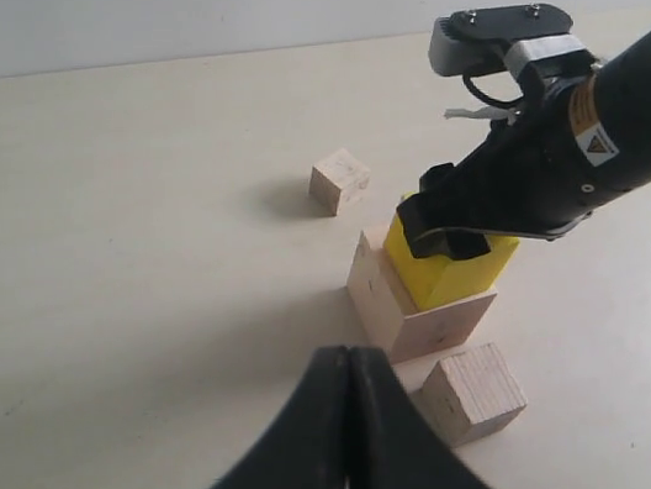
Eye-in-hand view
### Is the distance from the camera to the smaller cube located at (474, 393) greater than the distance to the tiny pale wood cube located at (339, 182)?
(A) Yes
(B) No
B

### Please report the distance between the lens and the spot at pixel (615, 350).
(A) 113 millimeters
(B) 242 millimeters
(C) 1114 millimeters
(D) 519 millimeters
D

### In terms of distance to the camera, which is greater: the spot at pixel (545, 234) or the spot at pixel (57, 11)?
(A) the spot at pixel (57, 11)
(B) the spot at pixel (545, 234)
A

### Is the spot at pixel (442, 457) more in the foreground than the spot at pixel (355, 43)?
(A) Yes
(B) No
A

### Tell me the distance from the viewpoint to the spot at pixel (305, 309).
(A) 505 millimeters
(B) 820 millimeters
A

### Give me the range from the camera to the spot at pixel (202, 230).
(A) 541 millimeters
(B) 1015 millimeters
A

